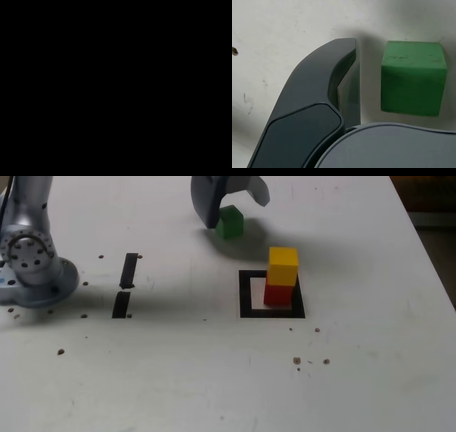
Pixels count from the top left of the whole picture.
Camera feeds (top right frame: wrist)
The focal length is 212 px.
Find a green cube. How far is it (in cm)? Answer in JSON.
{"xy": [414, 77], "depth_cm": 11.7}
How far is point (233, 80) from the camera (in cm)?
22.7
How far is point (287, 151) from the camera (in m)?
0.062
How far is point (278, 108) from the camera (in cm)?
7.6
